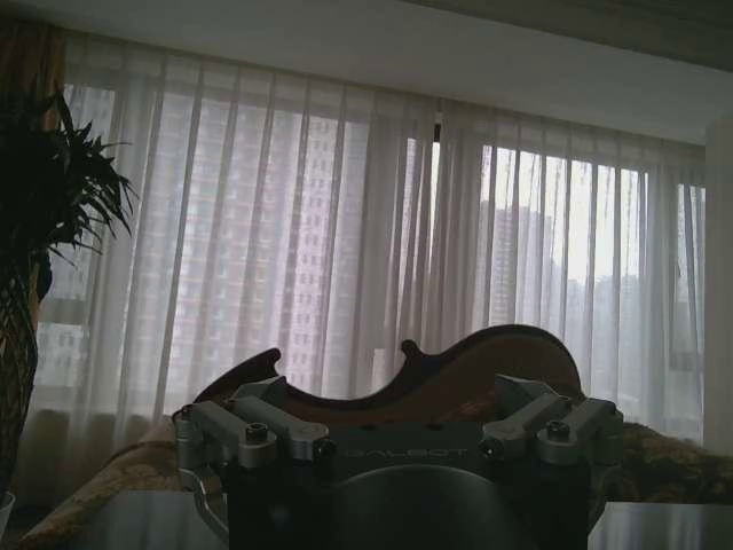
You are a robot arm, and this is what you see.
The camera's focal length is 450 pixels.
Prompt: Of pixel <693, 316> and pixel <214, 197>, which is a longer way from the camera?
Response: pixel <693, 316>

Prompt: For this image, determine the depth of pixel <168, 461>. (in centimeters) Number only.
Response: 127

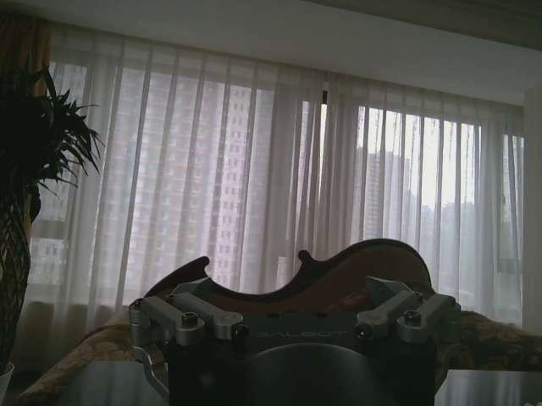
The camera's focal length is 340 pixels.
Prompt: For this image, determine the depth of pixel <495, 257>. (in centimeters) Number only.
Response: 284

